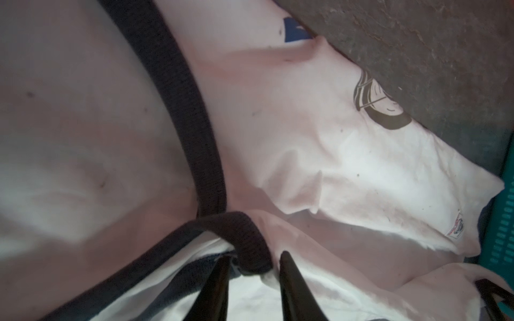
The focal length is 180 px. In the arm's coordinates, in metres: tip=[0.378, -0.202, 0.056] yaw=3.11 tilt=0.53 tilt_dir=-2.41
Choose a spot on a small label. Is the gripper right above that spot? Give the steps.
Small label: at (456, 232)
Where the gripper would land: (253, 263)
Error right in the image ≈ 0.316 m
Error up in the image ≈ -0.061 m, ignoring height (the point only appears above the landing spot because of the viewpoint)
Image right, in the arm's axes = (cos(yaw), sin(yaw)) = (cos(3.11), sin(3.11)) = (-1.000, 0.032)
Image up, in the arm's axes = (-sin(yaw), cos(yaw)) = (-0.032, -1.000)
Move = error right × image right + error up × image up = 0.316 × (-1.000, 0.032) + (-0.061) × (-0.032, -1.000) = (-0.314, 0.071) m
Target = tip + move = (0.378, -0.202) + (-0.314, 0.071) = (0.064, -0.131) m
Length of the move = √((-0.314)² + 0.071²) = 0.322 m
Lined up (within 0.02 m)? 0.322 ≥ 0.02, so no
